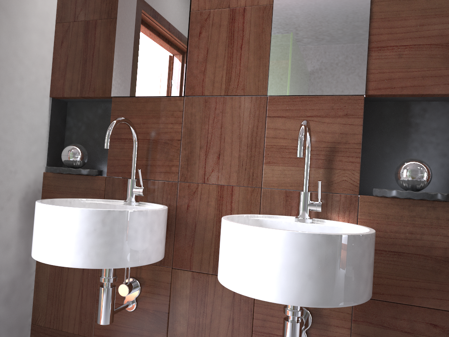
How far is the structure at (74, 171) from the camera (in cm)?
159.2
